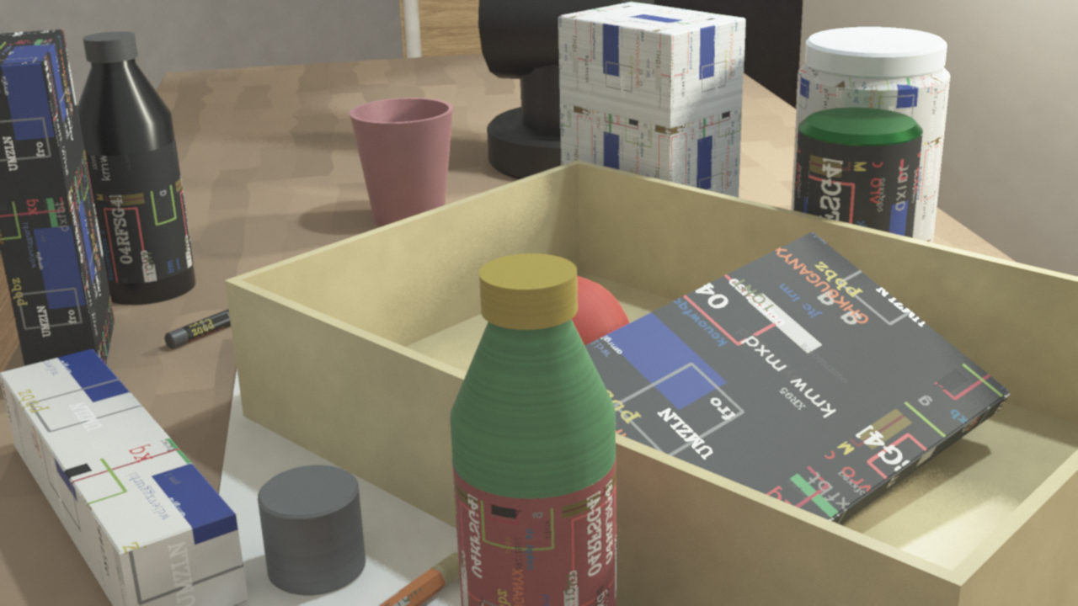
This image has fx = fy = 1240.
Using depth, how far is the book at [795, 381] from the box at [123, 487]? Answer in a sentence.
The vector from the book at [795, 381] to the box at [123, 487] has a length of 11.3 in.

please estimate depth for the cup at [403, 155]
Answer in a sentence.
Looking through the camera, the cup at [403, 155] is about 34.2 in away.

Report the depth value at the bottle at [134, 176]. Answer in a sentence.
The range from the camera to the bottle at [134, 176] is 29.6 in.

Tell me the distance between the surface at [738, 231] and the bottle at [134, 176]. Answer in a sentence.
Measured in 3D, the distance from the surface at [738, 231] to the bottle at [134, 176] is 14.3 in.

